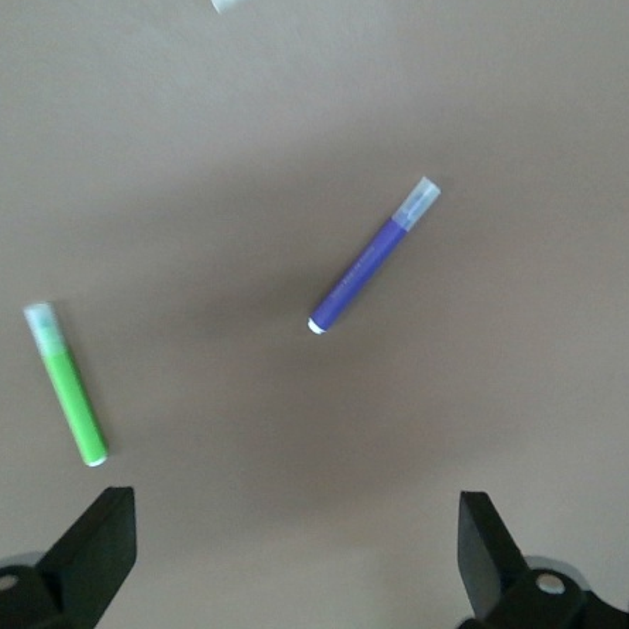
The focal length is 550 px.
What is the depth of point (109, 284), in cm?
37.0
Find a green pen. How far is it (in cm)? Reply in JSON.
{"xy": [65, 385], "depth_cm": 38.7}
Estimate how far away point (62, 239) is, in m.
0.356
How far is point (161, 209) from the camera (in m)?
0.356
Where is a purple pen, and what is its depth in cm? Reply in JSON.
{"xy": [371, 257], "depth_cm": 37.6}
